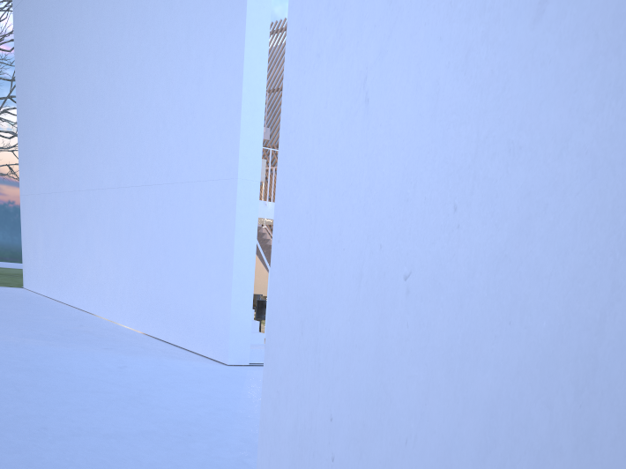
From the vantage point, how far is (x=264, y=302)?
8117 mm

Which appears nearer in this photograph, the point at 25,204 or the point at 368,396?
the point at 368,396

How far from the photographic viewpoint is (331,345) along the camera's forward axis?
115 cm

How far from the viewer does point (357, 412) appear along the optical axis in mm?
1073

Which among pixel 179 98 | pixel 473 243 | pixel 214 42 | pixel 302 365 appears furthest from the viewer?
pixel 179 98

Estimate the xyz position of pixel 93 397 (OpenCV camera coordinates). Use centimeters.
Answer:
(-127, 89, 419)

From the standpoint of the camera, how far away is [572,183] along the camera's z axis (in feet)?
2.66

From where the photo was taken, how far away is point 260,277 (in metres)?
11.6

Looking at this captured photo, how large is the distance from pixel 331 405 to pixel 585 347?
1.56ft

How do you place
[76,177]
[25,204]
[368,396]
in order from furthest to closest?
[25,204] → [76,177] → [368,396]

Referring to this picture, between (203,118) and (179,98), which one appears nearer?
(203,118)

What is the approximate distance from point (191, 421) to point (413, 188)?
3024 mm

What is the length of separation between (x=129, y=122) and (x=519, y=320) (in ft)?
25.0

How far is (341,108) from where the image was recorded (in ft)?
3.91

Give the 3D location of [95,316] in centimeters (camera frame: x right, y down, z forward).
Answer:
(-257, 93, 888)

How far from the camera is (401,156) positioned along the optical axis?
3.47 ft

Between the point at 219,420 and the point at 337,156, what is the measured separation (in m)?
2.95

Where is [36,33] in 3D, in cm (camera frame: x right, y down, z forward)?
(-365, -244, 1130)

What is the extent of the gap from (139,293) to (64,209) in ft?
9.69

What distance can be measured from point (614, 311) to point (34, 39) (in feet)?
38.2

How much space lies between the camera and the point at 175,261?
22.8 ft

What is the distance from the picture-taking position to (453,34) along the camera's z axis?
1.00 meters

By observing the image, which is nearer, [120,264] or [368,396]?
[368,396]
